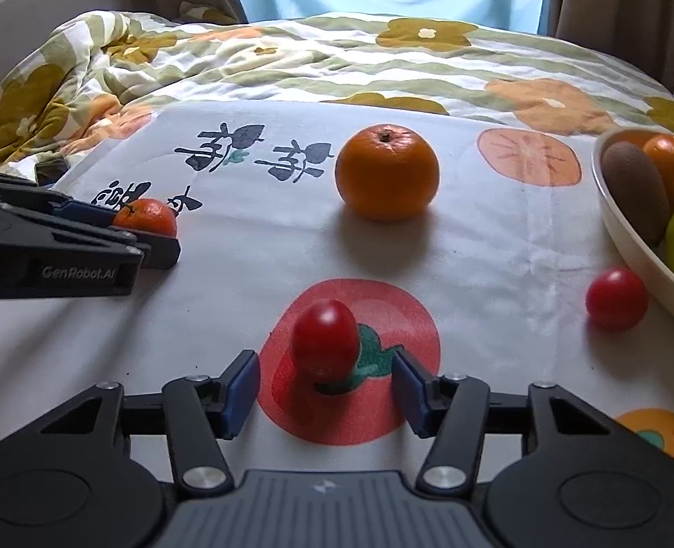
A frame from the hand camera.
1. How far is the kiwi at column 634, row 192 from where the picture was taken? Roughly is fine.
18 centimetres
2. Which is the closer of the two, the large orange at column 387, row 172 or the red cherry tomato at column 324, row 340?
the red cherry tomato
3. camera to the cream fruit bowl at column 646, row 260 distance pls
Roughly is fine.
16 centimetres
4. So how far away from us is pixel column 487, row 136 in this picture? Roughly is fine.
29 centimetres
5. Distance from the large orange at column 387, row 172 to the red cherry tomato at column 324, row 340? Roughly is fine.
10 centimetres
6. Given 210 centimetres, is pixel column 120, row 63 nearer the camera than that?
yep
